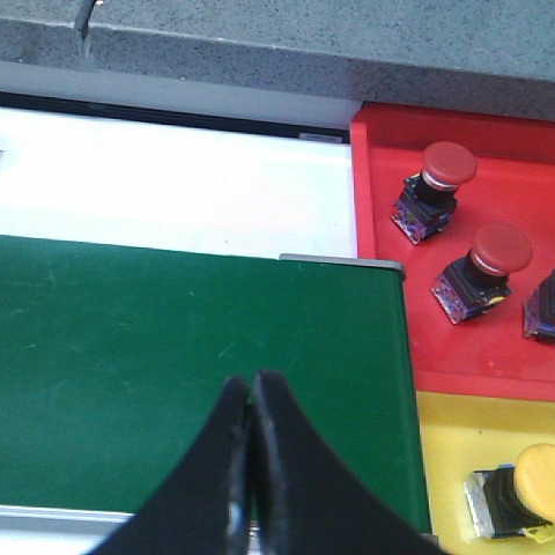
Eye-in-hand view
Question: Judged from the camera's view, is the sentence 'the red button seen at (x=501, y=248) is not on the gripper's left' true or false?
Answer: true

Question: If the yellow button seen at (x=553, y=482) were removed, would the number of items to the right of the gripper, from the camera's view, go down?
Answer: yes

